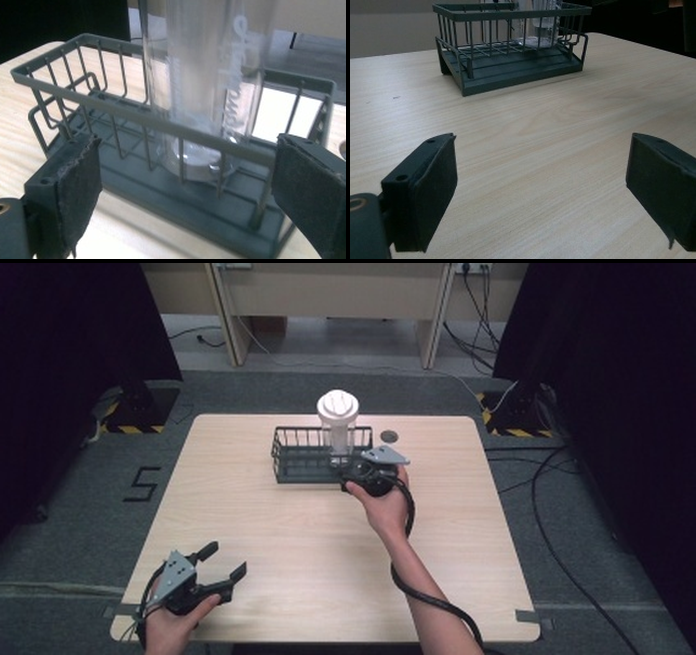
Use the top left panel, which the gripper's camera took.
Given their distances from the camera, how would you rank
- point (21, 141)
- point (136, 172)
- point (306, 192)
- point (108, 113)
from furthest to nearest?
1. point (21, 141)
2. point (136, 172)
3. point (108, 113)
4. point (306, 192)

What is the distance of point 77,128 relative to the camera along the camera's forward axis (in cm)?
27.2

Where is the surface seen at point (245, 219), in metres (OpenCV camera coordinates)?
(0.054, 0.067, 0.200)

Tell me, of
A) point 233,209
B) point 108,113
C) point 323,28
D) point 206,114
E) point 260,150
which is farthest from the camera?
point 323,28

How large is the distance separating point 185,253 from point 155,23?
0.163 metres

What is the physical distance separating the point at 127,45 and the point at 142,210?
0.153 metres

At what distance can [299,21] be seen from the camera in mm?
1418

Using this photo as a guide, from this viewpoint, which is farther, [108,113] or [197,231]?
[197,231]

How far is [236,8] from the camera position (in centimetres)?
12.3

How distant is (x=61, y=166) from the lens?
0.072 meters

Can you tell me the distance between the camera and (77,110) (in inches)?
11.18

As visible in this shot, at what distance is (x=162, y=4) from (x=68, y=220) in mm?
106

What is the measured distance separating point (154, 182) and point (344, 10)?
1503 mm

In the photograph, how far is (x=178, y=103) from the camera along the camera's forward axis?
0.152m

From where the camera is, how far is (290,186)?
90 mm

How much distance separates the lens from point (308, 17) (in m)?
1.390

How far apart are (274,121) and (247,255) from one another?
0.578ft

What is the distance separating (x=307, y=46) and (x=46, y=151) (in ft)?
6.890

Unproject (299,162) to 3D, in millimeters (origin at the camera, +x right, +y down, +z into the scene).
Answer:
(40, 10, 85)

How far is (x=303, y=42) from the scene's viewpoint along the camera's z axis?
202.4 centimetres

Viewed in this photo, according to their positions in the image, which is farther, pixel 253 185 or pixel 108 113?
pixel 253 185

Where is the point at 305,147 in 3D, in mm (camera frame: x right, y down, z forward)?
(42, 6, 87)

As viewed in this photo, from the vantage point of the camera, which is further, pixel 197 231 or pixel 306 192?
pixel 197 231
